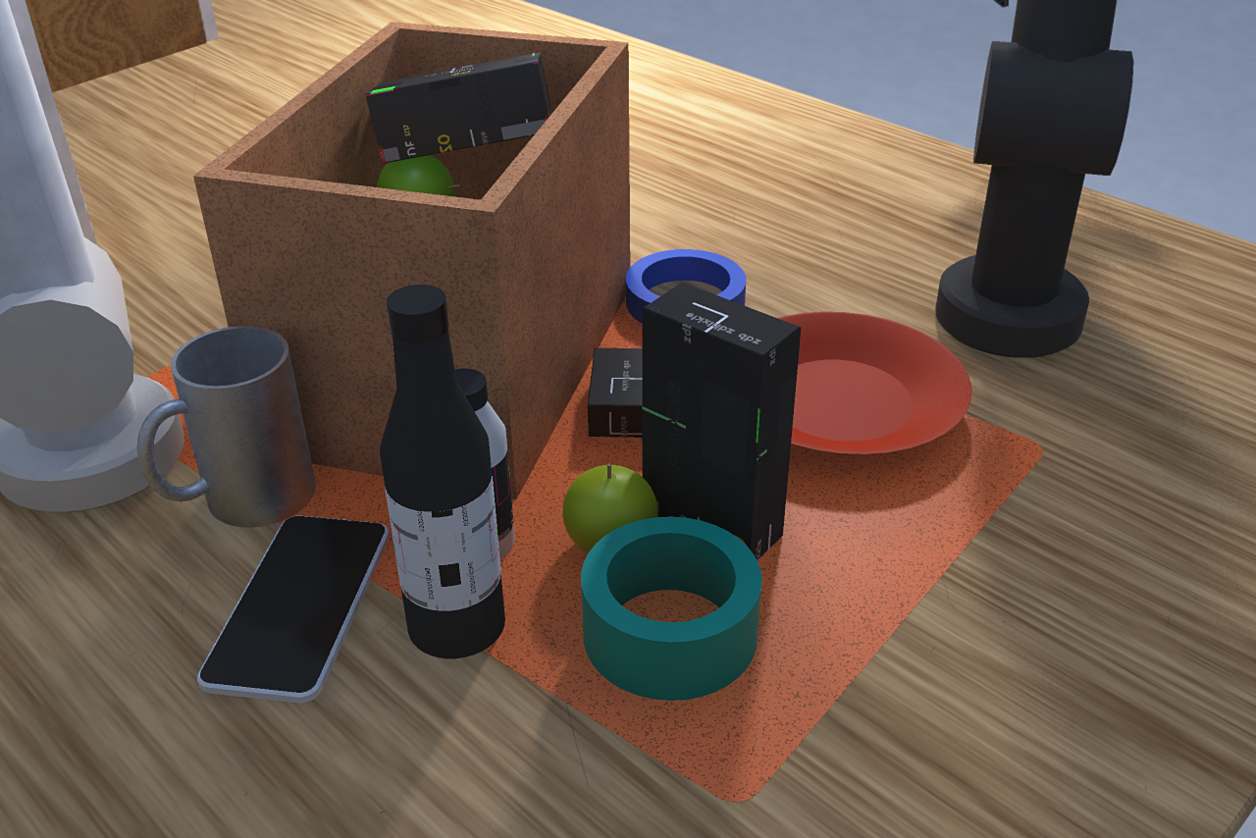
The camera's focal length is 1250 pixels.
> What is the distance between the camera and the point at <702, 85>?
A: 58.4 in
B: 22.0 in
C: 95.1 in
D: 35.9 in
A: 58.4 in
> What is the distance between the camera and the point at <1068, 329>?
A: 39.1 in
B: 25.8 in
A: 39.1 in
> What is the distance between the camera and the plate at <872, 385>?
A: 17.7 in
B: 38.1 in
B: 38.1 in
